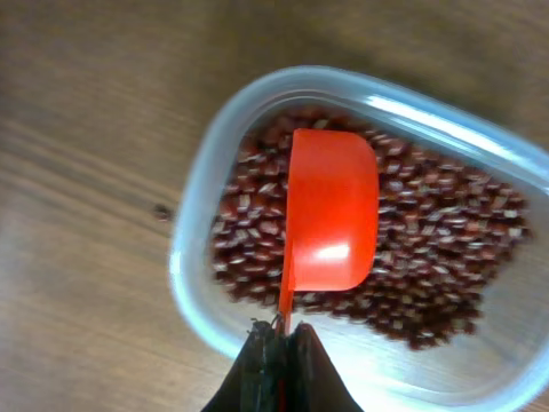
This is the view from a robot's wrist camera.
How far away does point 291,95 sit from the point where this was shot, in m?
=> 0.134m
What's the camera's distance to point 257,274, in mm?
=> 162mm
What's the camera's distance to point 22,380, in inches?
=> 9.4in
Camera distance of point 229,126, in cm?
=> 13.0cm
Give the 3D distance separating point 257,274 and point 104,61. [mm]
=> 139mm
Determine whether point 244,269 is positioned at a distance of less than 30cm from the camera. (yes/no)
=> yes
